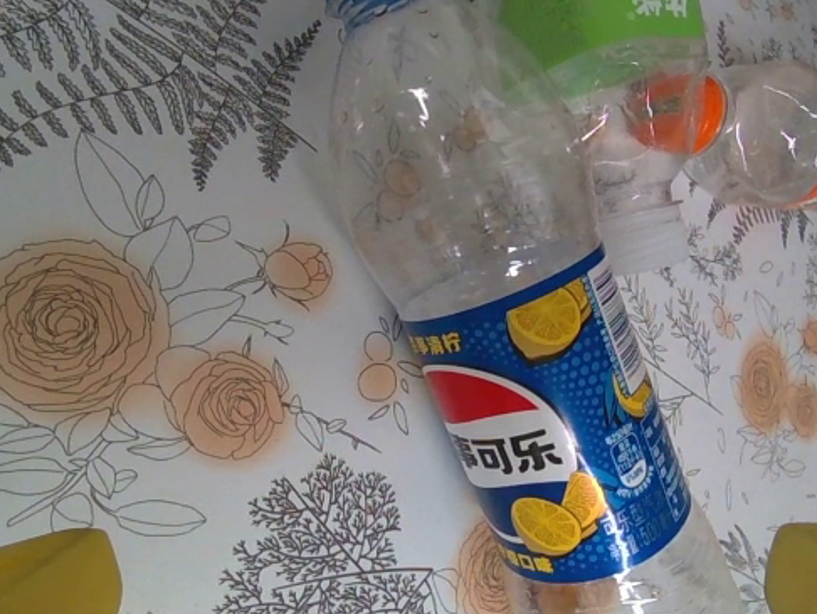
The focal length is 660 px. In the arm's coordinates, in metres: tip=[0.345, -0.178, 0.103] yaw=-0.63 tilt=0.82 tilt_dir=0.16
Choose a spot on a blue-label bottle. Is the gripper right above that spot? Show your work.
Blue-label bottle: pixel (525, 418)
Spot straight below the gripper: (230, 483)
Error right in the picture ≈ 0.053 m
Error up in the picture ≈ 0.016 m
Picture right, in the arm's axes = (cos(yaw), sin(yaw)) = (cos(-0.63), sin(-0.63)) = (0.808, -0.589)
Picture up, in the arm's axes = (-sin(yaw), cos(yaw)) = (0.589, 0.808)
Move = error right · picture right + error up · picture up = 0.053 · (0.808, -0.589) + 0.016 · (0.589, 0.808) = (0.052, -0.018) m
Target = tip + move = (0.345, -0.178) + (0.052, -0.018) = (0.397, -0.196) m
Distance to move = √(0.052² + (-0.018)²) = 0.055 m
Lined up (within 0.02 m)? 0.055 ≥ 0.02, so no
